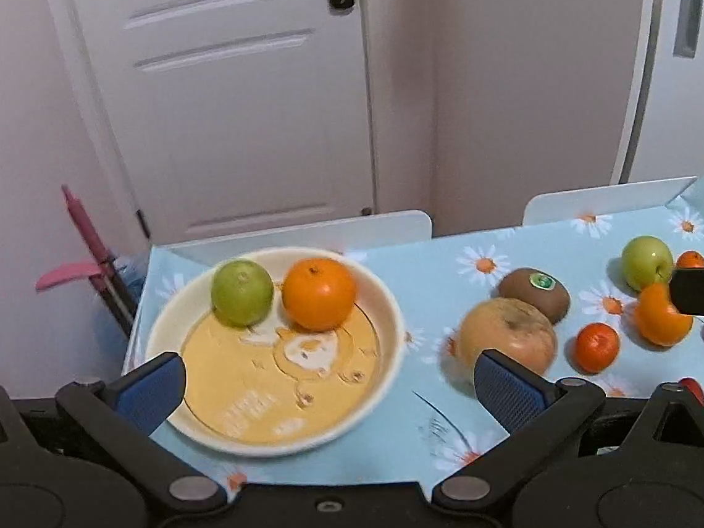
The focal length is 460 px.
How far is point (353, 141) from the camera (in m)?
1.353
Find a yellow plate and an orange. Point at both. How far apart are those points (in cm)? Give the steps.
Yellow plate: at (386, 318), depth ~ 36.1 cm
Orange: at (319, 293), depth ~ 35.8 cm
Difference across the image ~ 5.6 cm
Depth difference = 36.1 - 35.8 = 0.3 cm
Total distance = sqrt(difference across the image**2 + depth difference**2) = sqrt(5.6**2 + 0.3**2) = 5.6 cm
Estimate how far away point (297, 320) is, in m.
0.367
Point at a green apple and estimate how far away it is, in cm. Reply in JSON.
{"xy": [242, 291], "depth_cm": 36.7}
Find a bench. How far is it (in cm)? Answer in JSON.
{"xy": [460, 250], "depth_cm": 44.8}
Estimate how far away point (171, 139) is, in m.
1.274
